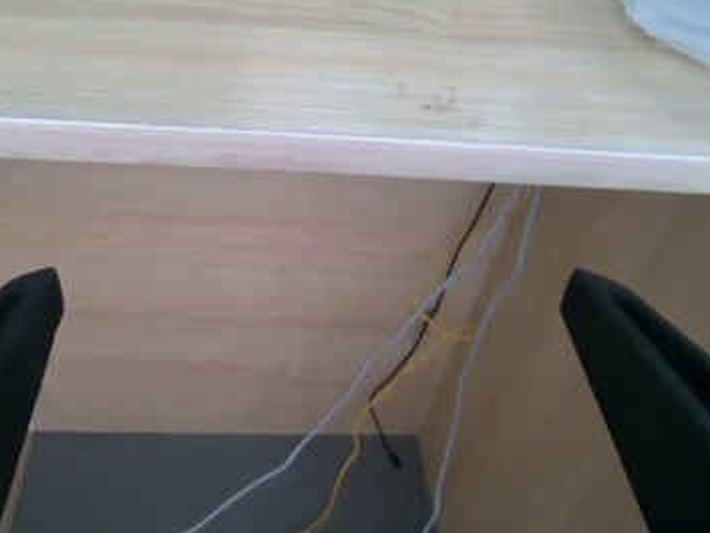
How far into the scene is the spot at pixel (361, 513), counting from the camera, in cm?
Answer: 114.6 cm.
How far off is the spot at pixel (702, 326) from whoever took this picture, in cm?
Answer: 61.3 cm.
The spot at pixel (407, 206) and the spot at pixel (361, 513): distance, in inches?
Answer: 22.5 in.
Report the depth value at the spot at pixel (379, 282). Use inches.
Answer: 39.4 in.
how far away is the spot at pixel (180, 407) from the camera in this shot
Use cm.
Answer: 115.0 cm.
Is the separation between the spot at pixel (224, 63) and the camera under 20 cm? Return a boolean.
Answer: False
